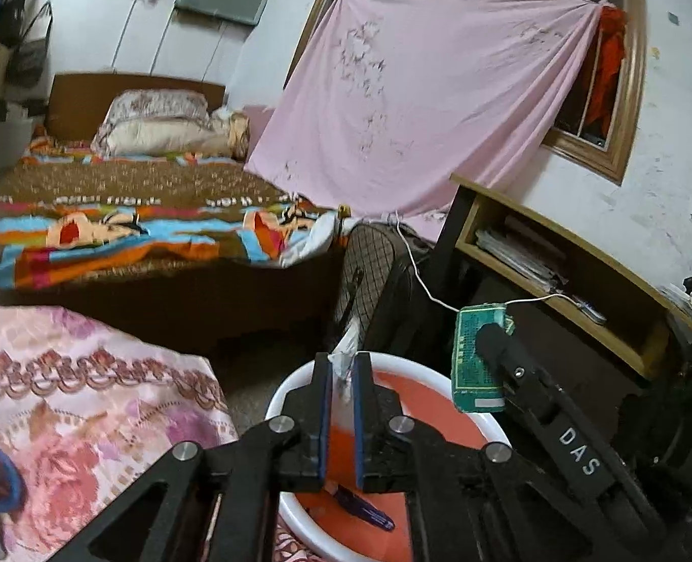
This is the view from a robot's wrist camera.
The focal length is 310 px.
Figure out whether point <331, 112> or point <122, 320> is nearer the camera. Answer in a sentence.
Between point <122, 320> and point <331, 112>, the lens is nearest to point <122, 320>.
How much is the distance from point <122, 320> to point <331, 112>? Answer in a sentence.
distance from point <122, 320> to point <331, 112> is roughly 127.2 centimetres
Depth of point <320, 142> minus depth of point <199, 183>? Answer in a sentence.
Along the viewing axis, point <320, 142> lies beyond point <199, 183> by 23.9 centimetres.
Checking: how far is point <345, 252> from my camera right now? Answer in a sentence.
The range from the camera to point <345, 252> is 87.2 centimetres.
Which is the far one, point <291, 462> or point <530, 256>? Answer in a sentence.
Between point <291, 462> and point <530, 256>, the one lying at greater depth is point <530, 256>.
